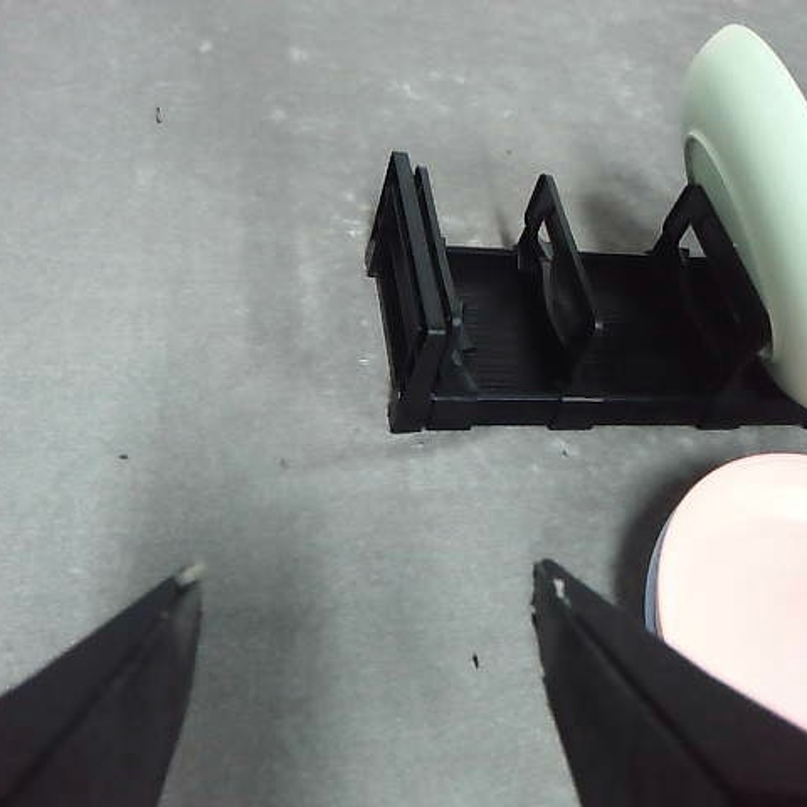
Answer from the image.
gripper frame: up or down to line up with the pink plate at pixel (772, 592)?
down

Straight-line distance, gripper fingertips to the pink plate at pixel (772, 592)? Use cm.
30.6 cm

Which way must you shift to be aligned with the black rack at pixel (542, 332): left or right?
right

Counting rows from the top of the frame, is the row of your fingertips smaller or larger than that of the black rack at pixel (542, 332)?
larger

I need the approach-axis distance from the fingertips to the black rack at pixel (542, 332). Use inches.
12.0 in

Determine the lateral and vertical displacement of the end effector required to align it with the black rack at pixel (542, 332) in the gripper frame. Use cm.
right by 9.4 cm, down by 3.9 cm

